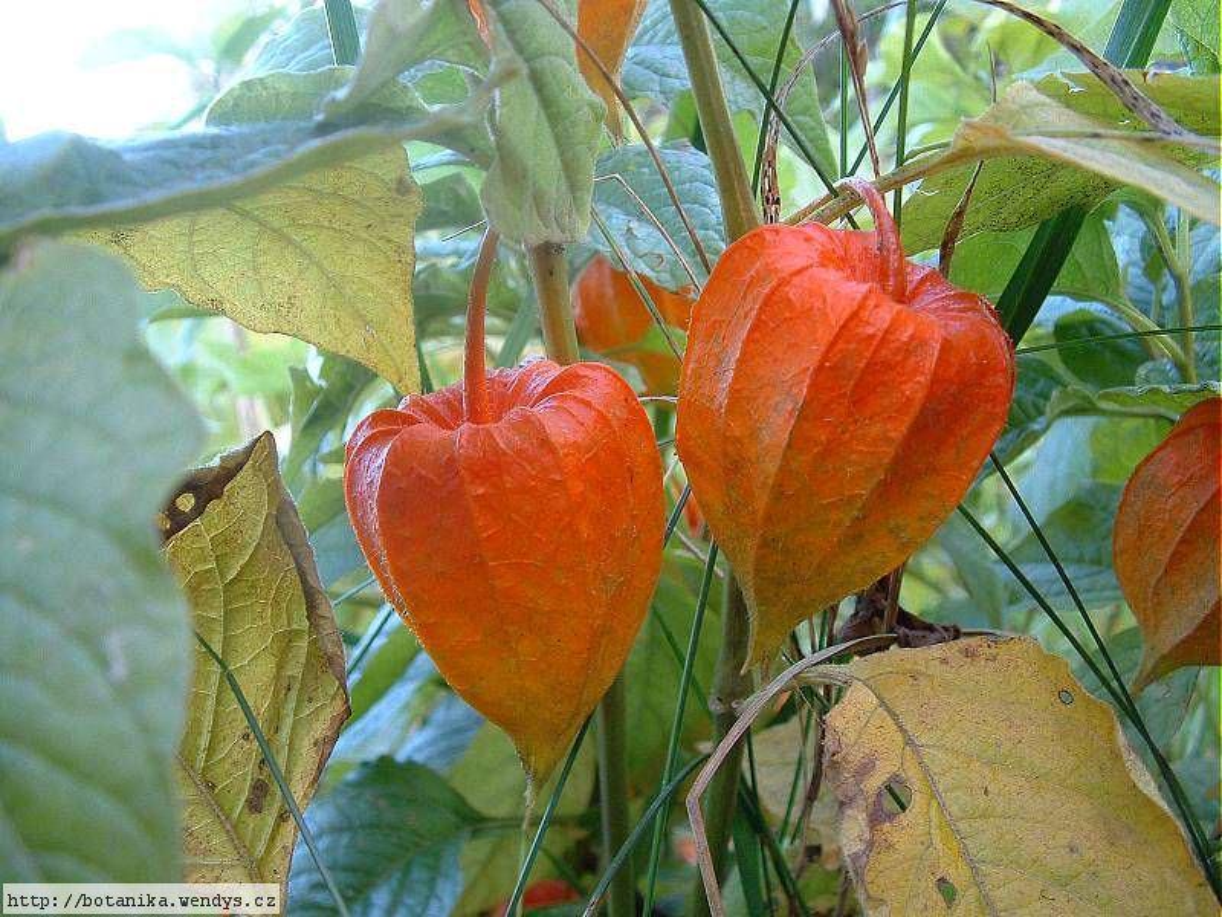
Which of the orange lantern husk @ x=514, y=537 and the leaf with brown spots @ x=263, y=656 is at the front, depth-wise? the orange lantern husk
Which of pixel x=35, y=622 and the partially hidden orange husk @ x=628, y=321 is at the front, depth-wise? pixel x=35, y=622
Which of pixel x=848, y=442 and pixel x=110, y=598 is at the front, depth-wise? pixel x=110, y=598
